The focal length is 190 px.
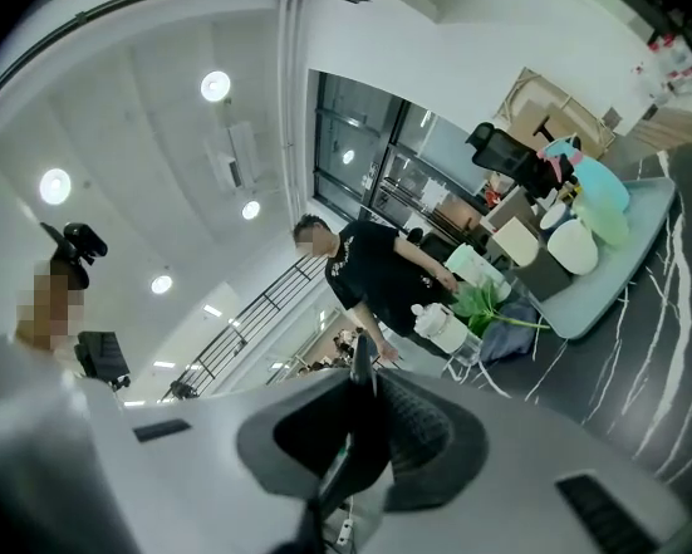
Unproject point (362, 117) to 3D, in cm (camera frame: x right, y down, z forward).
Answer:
(24.5, -295.6, 289.0)

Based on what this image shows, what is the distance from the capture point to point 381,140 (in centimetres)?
299.1

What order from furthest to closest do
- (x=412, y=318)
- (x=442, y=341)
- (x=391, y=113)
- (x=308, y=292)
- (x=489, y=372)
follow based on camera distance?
(x=308, y=292), (x=391, y=113), (x=412, y=318), (x=442, y=341), (x=489, y=372)

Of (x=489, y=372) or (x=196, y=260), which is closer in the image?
(x=489, y=372)

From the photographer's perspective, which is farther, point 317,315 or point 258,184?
point 317,315

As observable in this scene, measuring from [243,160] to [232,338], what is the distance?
4229mm

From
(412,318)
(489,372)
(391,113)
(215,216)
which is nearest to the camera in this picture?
(489,372)

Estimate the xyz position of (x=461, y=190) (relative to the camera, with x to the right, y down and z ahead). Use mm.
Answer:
(1940, -1487, 2713)

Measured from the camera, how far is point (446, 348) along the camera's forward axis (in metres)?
0.397

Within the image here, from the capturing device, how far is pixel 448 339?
387 millimetres

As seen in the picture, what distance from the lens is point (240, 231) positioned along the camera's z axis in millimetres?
4889

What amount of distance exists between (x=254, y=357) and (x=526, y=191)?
5.350 metres

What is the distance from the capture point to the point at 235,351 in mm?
4324

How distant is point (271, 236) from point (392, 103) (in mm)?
4926

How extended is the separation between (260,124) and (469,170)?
13.926 feet

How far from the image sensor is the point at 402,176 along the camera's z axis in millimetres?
3312

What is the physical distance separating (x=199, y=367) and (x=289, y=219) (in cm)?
488.9

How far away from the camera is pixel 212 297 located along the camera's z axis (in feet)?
15.365

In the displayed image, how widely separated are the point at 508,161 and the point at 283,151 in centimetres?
426.4

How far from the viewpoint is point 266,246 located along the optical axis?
5.804 m

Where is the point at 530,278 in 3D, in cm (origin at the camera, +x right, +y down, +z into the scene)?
(36.1, 0.3, 27.6)

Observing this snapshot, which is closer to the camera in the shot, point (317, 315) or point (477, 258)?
point (477, 258)

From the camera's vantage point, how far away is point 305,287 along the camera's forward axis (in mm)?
5248
